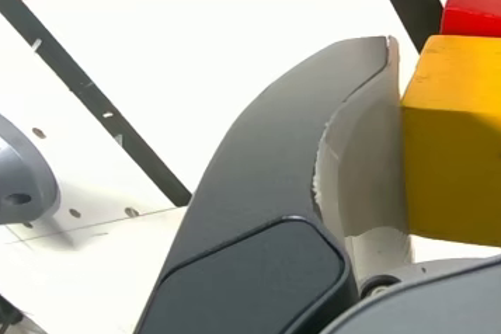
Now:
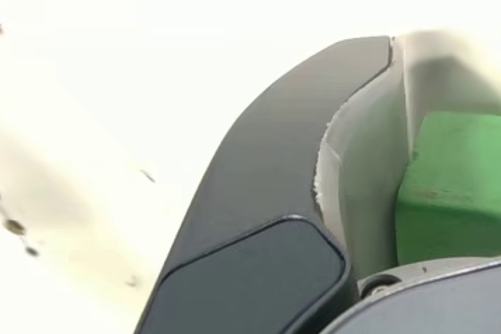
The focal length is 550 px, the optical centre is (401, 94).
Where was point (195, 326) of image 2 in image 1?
on the gripper
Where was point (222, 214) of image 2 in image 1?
on the gripper
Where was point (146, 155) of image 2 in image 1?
out of view
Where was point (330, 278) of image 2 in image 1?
on the gripper
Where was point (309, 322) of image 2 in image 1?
on the gripper
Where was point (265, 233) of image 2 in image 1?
on the gripper
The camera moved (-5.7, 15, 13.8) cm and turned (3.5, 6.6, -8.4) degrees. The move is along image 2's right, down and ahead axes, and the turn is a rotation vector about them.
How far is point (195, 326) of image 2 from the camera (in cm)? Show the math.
Match in image 1: it moves with the camera, so can't triangulate
Estimated depth ≈ 6.3 cm
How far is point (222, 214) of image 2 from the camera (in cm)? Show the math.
Match in image 1: it moves with the camera, so can't triangulate
Estimated depth ≈ 7.7 cm
